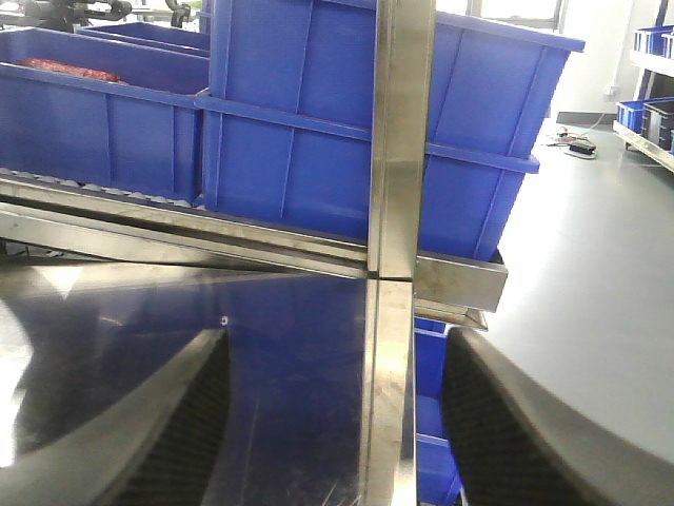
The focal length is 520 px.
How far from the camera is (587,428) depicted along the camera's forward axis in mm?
79

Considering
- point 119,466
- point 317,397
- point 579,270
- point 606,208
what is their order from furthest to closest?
point 606,208 → point 579,270 → point 317,397 → point 119,466

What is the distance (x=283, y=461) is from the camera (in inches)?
16.67

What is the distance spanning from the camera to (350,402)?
1.585 feet

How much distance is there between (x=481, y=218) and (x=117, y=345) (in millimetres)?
511

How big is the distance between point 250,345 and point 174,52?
2.457 feet

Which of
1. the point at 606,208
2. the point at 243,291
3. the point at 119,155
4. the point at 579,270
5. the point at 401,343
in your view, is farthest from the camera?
the point at 606,208

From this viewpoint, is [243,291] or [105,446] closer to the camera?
[105,446]

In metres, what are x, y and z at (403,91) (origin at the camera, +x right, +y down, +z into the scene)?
(0.078, -0.165, 0.599)

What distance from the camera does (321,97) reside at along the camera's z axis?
28.01 inches

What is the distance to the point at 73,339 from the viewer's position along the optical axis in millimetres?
559

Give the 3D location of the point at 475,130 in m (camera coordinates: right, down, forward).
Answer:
(0.190, -0.143, 0.710)

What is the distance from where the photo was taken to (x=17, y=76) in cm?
77.4

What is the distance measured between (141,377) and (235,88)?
0.40m

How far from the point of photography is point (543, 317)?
2017 mm

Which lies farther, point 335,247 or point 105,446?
point 335,247

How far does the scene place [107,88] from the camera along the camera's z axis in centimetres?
75.7

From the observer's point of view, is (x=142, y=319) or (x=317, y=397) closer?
(x=317, y=397)

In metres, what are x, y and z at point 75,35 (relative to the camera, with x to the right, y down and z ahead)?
(-0.512, -0.394, 1.037)

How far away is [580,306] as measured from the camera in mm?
2099

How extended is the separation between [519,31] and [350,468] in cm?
52.2

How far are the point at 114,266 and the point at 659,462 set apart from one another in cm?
73.2

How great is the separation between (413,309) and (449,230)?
0.19 meters
